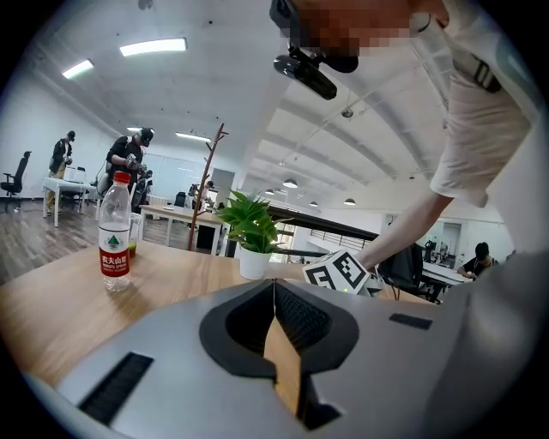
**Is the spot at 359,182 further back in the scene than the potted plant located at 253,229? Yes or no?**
Yes.

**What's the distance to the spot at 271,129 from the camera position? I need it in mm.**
3912 mm from the camera.

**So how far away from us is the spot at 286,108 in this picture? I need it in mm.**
Estimated at 2705 mm.

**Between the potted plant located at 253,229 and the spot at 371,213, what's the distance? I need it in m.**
That's roughly 6.832 m.

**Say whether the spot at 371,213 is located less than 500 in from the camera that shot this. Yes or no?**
Yes.

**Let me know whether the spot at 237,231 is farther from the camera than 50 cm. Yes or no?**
No.

